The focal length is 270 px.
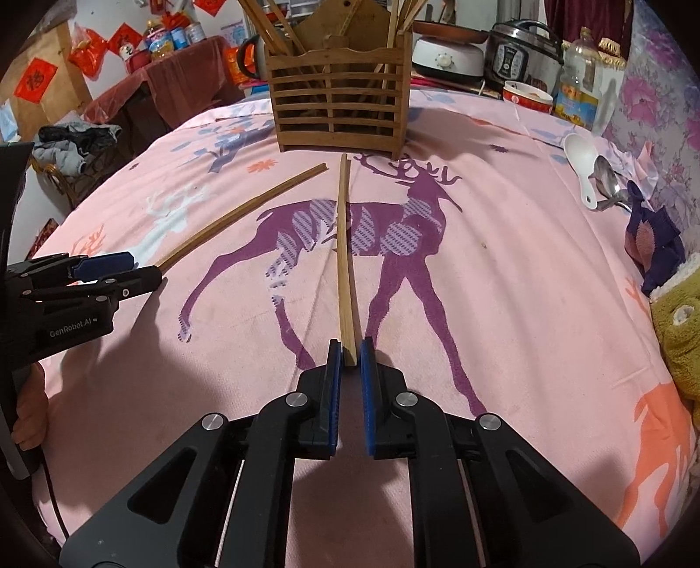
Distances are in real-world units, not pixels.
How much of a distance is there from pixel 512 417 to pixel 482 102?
1.668 feet

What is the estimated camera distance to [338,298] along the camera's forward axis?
0.14m

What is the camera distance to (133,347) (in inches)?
4.99

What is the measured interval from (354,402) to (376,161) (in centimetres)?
22.1

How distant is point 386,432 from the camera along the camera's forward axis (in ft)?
0.23

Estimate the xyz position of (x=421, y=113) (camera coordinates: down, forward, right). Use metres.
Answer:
(-0.245, 0.331, 0.106)

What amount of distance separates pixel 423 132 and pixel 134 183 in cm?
41.0

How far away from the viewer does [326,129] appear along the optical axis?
0.841ft

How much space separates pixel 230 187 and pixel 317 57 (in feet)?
0.51

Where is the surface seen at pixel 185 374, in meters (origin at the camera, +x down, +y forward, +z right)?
(0.051, 0.118, -0.088)

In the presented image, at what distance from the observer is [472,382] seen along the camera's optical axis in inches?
4.31

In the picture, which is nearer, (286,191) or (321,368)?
(321,368)

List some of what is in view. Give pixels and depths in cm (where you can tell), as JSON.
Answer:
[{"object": "pink deer-print cloth", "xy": [503, 280], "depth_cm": 14.3}, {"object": "slatted wooden holder", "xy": [339, 109], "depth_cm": 23.6}, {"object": "white spoon", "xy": [582, 164]}]

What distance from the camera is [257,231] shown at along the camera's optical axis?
186 millimetres

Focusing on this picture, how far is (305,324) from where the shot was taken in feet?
0.45

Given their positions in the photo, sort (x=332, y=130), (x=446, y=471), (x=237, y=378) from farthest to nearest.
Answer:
(x=332, y=130), (x=237, y=378), (x=446, y=471)

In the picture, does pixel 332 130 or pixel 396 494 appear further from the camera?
pixel 332 130

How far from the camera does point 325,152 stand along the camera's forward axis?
26.8cm
